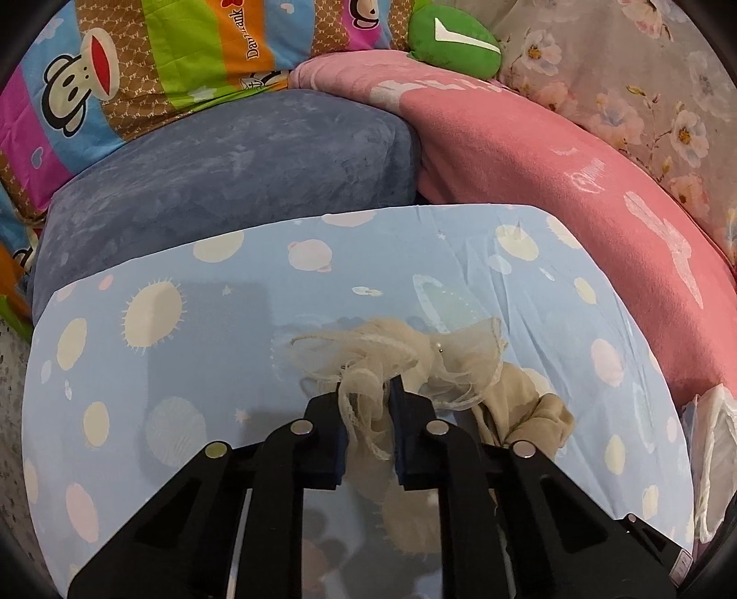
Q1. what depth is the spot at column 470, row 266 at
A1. 22.5 centimetres

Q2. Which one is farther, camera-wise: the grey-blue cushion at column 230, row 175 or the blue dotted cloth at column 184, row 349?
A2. The grey-blue cushion

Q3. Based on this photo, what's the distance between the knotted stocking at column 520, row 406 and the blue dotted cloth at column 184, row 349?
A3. 21.0 centimetres

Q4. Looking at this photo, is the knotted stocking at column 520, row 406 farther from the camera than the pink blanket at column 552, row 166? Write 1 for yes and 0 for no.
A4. 0

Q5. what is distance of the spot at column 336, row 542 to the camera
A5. 10.6 centimetres

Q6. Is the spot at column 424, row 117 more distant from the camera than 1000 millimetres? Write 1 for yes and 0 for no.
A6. 0

